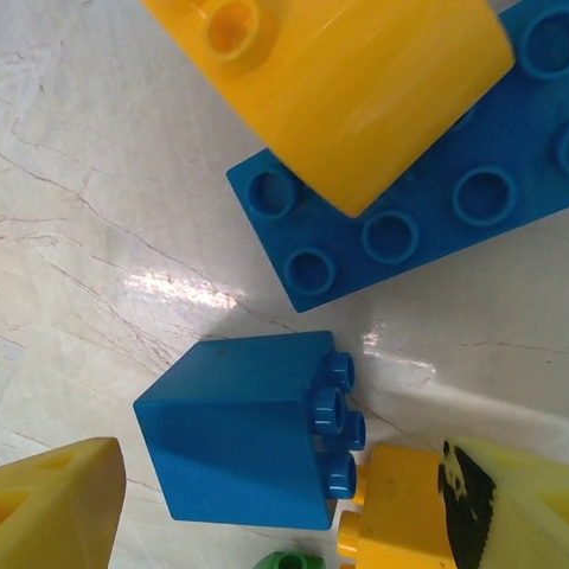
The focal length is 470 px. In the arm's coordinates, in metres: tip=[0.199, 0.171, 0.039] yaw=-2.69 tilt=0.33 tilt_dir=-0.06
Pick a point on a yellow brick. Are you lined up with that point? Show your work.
Yellow brick: at (403, 510)
Spot straight below the gripper: (283, 454)
Offset right in the image ≈ 0.024 m
Offset up in the image ≈ -0.018 m
Image right, in the arm's axes = (cos(yaw), sin(yaw)) = (cos(-2.69), sin(-2.69)) = (-0.900, -0.436)
Image up, in the arm's axes = (-sin(yaw), cos(yaw)) = (0.436, -0.900)
Move = offset right × image right + offset up × image up = 0.024 × (-0.900, -0.436) + (-0.018) × (0.436, -0.900) = (-0.029, 0.006) m
Target = tip + move = (0.199, 0.171) + (-0.029, 0.006) = (0.170, 0.177) m
Length of the move = √((-0.029)² + 0.006²) = 0.030 m
Lined up (within 0.02 m)? 0.030 ≥ 0.02, so no
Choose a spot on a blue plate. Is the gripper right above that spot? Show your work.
Blue plate: at (456, 178)
Spot straight below the gripper: (283, 454)
Offset right in the image ≈ 0.028 m
Offset up in the image ≈ 0.054 m
Image right, in the arm's axes = (cos(yaw), sin(yaw)) = (cos(-2.69), sin(-2.69)) = (-0.900, -0.436)
Image up, in the arm's axes = (-sin(yaw), cos(yaw)) = (0.436, -0.900)
Move = offset right × image right + offset up × image up = 0.028 × (-0.900, -0.436) + 0.054 × (0.436, -0.900) = (-0.002, -0.061) m
Target = tip + move = (0.199, 0.171) + (-0.002, -0.061) = (0.197, 0.110) m
Length of the move = √((-0.002)² + (-0.061)²) = 0.061 m
Lined up (within 0.02 m)? 0.061 ≥ 0.02, so no
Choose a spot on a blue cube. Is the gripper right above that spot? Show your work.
Blue cube: at (243, 433)
Spot straight below the gripper: (283, 454)
Offset right in the image ≈ -0.009 m
Offset up in the image ≈ 0.003 m
Image right, in the arm's axes = (cos(yaw), sin(yaw)) = (cos(-2.69), sin(-2.69)) = (-0.900, -0.436)
Image up, in the arm's axes = (-sin(yaw), cos(yaw)) = (0.436, -0.900)
Move = offset right × image right + offset up × image up = -0.009 × (-0.900, -0.436) + 0.003 × (0.436, -0.900) = (0.009, 0.001) m
Target = tip + move = (0.199, 0.171) + (0.009, 0.001) = (0.208, 0.172) m
Length of the move = √(0.009² + 0.001²) = 0.009 m
Lined up (within 0.02 m)? 0.009 < 0.02, so yes
